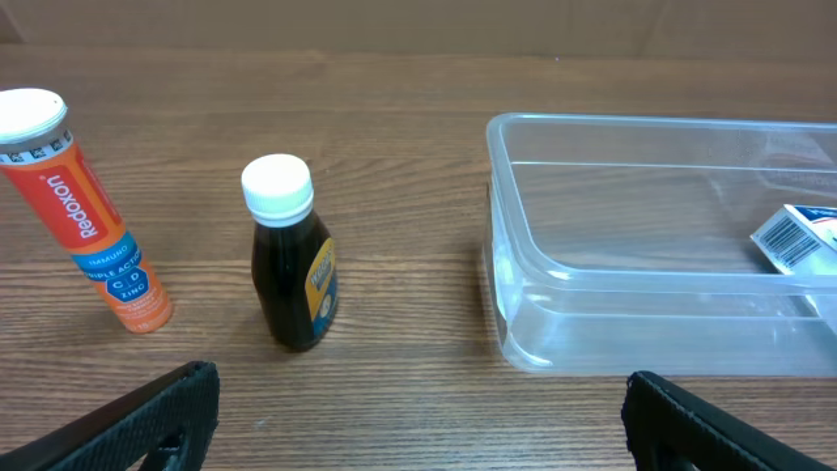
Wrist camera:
For a straight-on approach to the orange tube, shift the end effector 14.9 centimeters to the left and 0.0 centimeters up.
Centering the tool tip on the white cap calls for a sideways translation of 6.0 centimeters to the left.
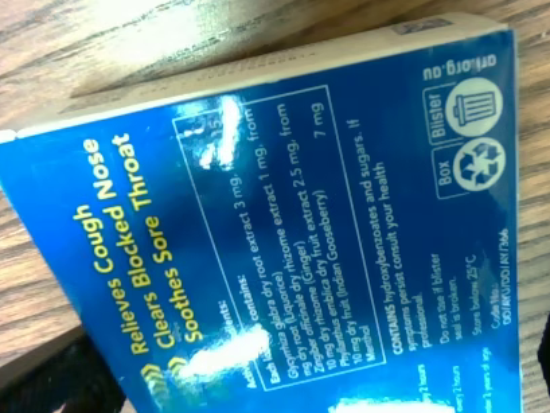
For a straight-on approach to the blue box at [296, 232], shift the end effector 0.5 centimeters to the left and 3.4 centimeters up.
